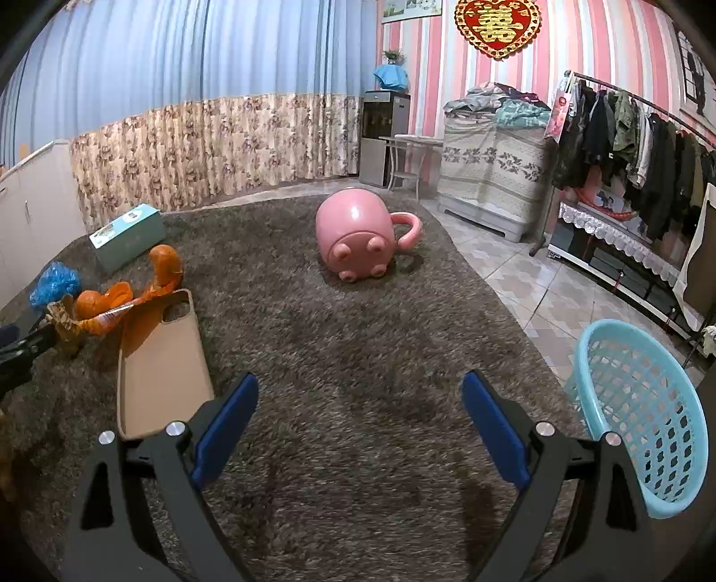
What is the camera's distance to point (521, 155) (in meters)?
1.393

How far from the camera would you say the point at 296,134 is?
2265 mm

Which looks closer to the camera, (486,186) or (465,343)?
(465,343)

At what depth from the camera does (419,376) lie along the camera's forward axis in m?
0.169

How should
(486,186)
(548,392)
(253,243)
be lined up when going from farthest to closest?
(486,186)
(253,243)
(548,392)

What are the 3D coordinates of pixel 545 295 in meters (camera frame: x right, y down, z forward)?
(0.945, 0.010, 1.172)

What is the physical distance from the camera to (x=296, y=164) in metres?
2.447

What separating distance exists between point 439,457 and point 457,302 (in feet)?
0.461

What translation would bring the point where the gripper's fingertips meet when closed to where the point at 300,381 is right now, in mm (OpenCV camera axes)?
(-38, 18, 35)

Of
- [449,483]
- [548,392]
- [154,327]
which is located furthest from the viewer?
[154,327]

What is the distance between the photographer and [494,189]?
163.3 centimetres

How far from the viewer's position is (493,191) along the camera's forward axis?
1644 millimetres

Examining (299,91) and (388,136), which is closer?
(299,91)

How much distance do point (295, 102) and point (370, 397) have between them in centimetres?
270.3

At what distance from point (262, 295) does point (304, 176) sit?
2658 mm

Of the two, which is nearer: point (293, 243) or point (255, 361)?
point (255, 361)

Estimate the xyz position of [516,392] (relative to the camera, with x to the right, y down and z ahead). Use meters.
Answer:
(0.106, 0.067, 0.157)

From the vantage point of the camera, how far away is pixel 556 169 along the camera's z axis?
122.0 cm

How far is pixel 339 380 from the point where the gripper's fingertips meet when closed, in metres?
0.043

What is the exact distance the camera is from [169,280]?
0.218m

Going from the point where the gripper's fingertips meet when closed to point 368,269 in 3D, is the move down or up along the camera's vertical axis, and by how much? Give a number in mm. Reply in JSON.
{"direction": "up", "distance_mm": 58}

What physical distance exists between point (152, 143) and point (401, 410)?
2.407m

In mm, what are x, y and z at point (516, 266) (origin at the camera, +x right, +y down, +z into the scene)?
(907, -157, 1408)

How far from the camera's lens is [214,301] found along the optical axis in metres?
0.223

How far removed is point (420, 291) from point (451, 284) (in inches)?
1.45

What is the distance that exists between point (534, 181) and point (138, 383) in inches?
78.45

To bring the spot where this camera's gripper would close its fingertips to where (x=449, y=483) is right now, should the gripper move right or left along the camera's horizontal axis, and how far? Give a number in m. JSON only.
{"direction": "right", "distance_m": 0.045}
